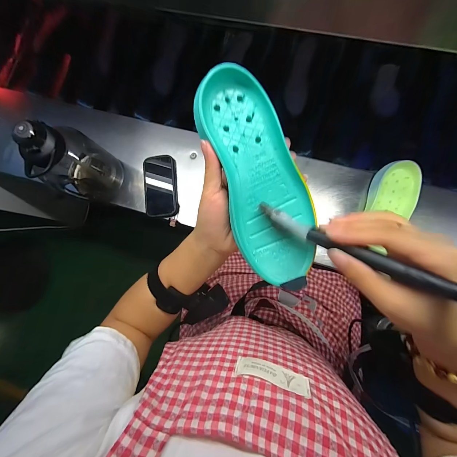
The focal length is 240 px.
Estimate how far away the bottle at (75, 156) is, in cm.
51.5
